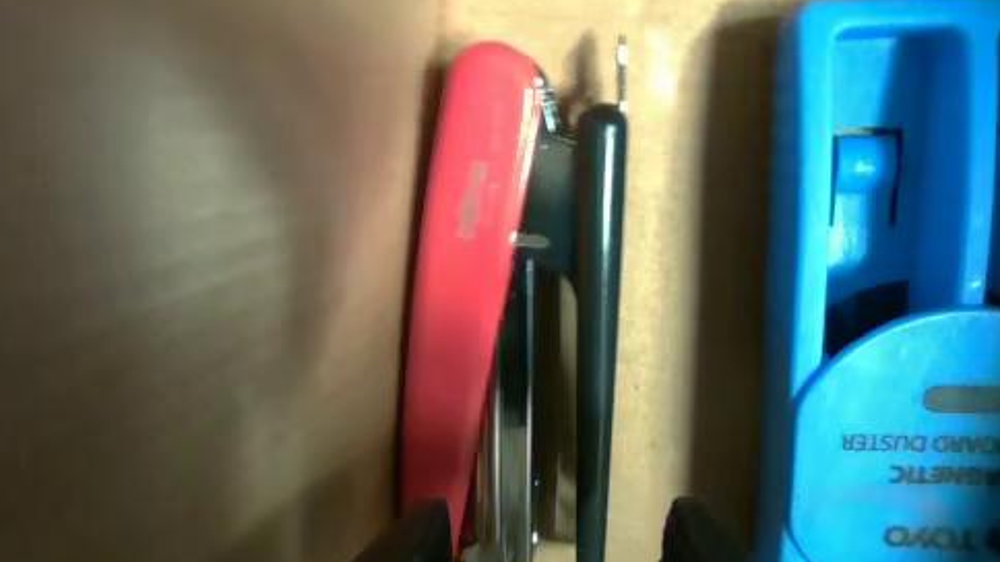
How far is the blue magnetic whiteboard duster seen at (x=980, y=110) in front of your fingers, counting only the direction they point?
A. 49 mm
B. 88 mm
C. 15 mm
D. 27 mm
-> D
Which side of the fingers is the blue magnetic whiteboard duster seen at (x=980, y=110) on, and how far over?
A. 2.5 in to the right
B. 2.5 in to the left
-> A
